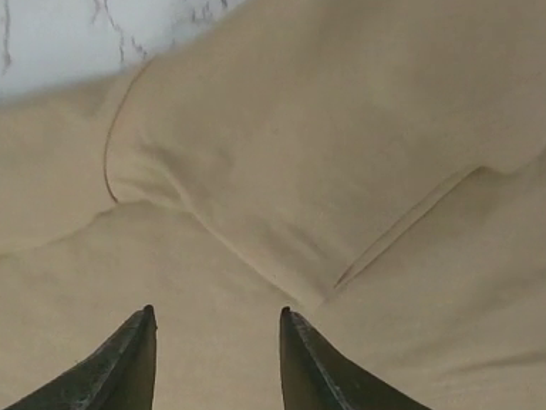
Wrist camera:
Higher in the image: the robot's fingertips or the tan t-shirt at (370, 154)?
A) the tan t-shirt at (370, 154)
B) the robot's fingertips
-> A
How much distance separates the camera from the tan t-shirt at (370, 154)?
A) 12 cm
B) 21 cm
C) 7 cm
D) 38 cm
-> B
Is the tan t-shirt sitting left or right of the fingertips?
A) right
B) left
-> A
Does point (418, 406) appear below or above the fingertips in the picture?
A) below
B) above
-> A
